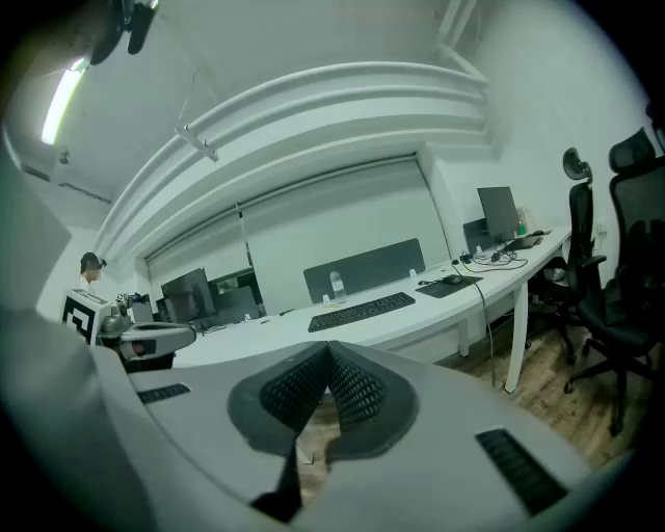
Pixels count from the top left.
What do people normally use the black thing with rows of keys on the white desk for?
It's normally used for typing text and commands into a computer.
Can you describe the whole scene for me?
This is a fisheye view of an office with white walls, pipes running near the ceiling and a wood-look floor. Long white desks hold a keyboard, a clear bottle, a mouse and several monitors, and black office chairs stand on the right. A grey gripper with dark textured fingers fills the foreground, and on the left there is someone in a dark cap near a black-and-white square marker.
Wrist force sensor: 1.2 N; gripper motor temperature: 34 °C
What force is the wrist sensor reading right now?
1.2 N
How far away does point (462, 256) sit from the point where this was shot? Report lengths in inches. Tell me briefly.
The depth of point (462, 256) is 31.3 inches.
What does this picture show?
It shows a wide-angle view from a robot gripper looking over a white office desk with a keyboard, a bottle and monitors, with black office chairs off to the right.
